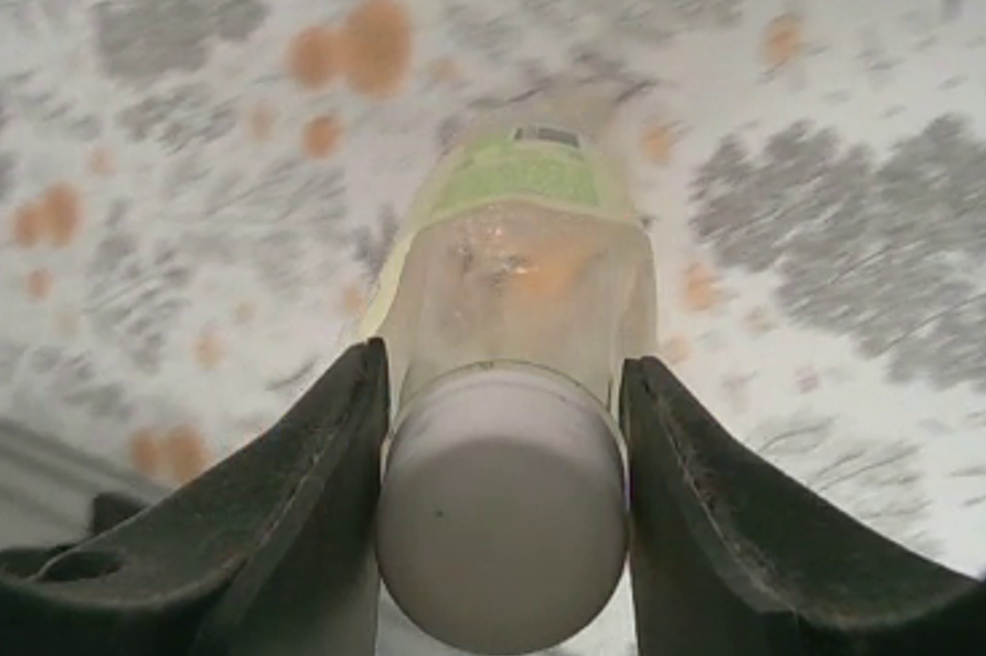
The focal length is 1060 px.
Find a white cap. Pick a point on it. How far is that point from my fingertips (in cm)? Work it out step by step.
Where the fingertips would meet: at (509, 372), depth ≈ 14.9 cm
White cap: at (502, 542), depth ≈ 12.2 cm
Ahead = object depth - fingertip depth = 12.2 - 14.9 = -2.7 cm
Right of the fingertips ≈ -0.1 cm
Down from the fingertips ≈ 1.6 cm
Total distance = √(ahead² + right² + down²) = √((-2.7)² + (-0.1)² + 1.6²) = 3.1 cm
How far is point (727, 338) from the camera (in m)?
0.395
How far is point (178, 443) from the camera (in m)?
0.596
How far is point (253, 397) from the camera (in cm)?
55.6
